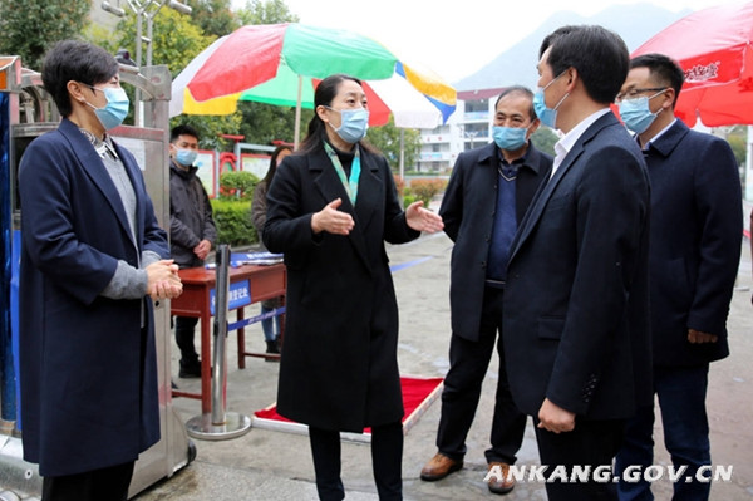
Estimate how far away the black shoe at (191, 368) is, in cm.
466.4
